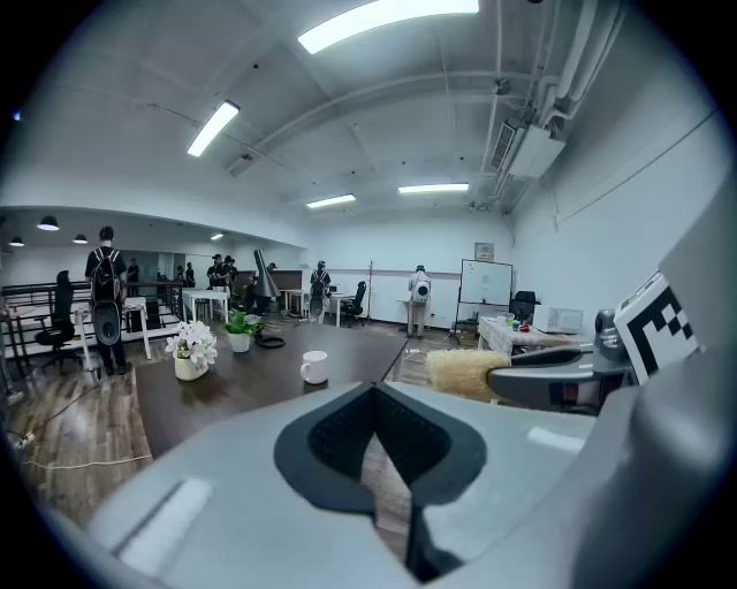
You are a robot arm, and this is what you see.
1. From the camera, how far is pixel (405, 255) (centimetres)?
Approximately 410.6 cm.
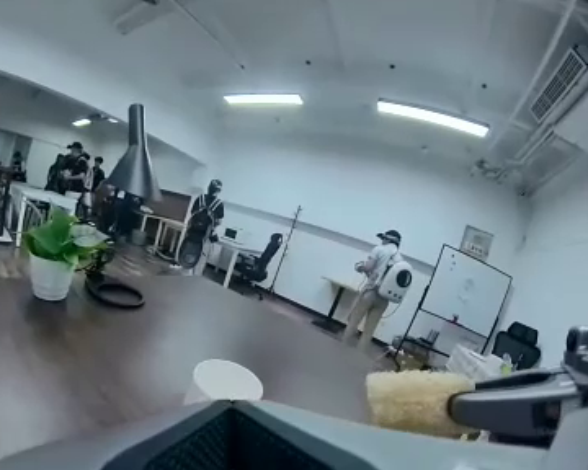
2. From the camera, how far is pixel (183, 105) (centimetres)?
Approximately 392.6 cm.
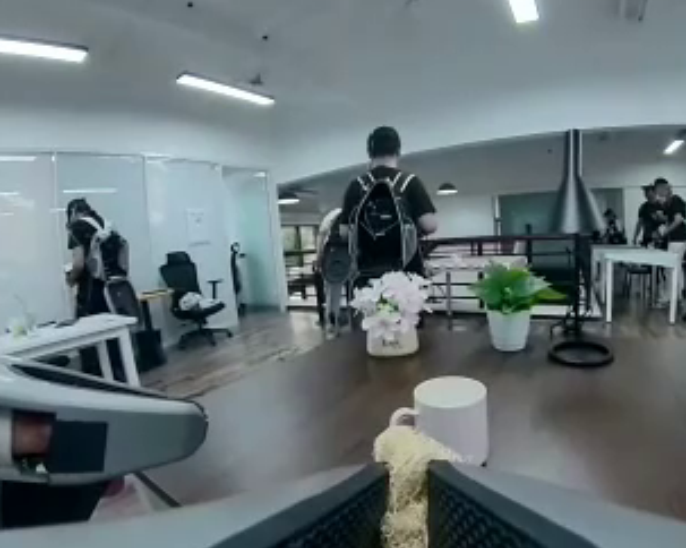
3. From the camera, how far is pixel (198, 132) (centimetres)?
Approximately 456.1 cm.
